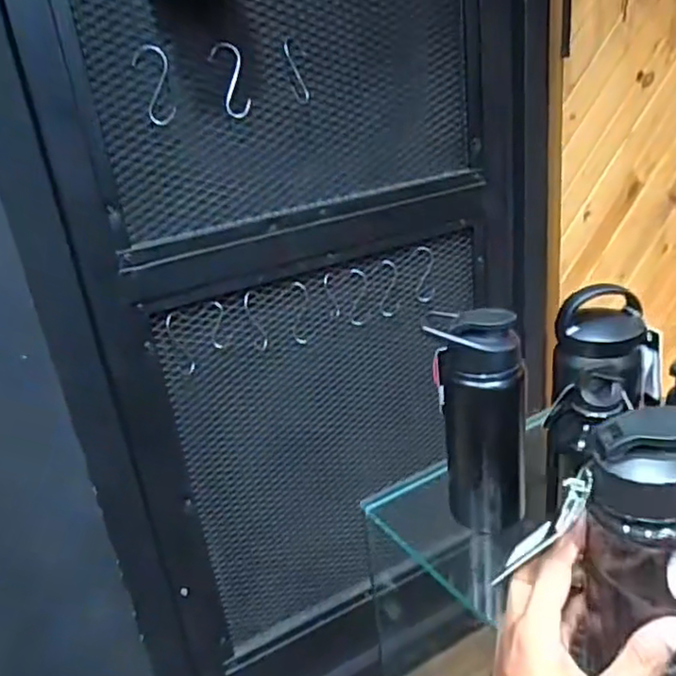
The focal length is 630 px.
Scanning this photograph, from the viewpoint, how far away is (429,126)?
1.269 meters

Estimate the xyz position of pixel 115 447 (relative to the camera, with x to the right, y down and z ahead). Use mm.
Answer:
(-394, 193, 1125)

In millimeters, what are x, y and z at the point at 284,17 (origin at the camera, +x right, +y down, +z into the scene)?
(-90, -539, 1067)

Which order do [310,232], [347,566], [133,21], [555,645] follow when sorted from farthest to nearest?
[347,566] > [310,232] > [133,21] > [555,645]

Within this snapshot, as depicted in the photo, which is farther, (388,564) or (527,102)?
(388,564)

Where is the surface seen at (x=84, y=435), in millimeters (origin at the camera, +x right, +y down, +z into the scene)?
(-432, 167, 1082)

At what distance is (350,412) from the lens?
139.1cm

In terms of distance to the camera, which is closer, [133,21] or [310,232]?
[133,21]

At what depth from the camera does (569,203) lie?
1.476 m

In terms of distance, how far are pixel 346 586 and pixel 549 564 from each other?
1.219 metres

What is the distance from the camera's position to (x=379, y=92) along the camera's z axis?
1201 mm

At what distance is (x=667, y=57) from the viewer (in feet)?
4.814

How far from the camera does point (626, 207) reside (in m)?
1.553

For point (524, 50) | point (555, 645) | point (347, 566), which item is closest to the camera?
point (555, 645)

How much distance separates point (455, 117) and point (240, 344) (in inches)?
24.73

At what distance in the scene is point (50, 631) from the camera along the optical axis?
0.944 m

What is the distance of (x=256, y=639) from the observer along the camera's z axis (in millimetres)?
1401

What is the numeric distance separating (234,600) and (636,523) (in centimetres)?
116.8

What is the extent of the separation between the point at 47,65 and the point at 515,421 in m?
0.801

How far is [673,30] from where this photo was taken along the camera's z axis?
145.2 cm

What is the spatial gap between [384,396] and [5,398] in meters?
0.780

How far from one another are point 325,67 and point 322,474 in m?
0.833

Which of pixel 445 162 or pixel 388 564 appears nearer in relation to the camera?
pixel 445 162
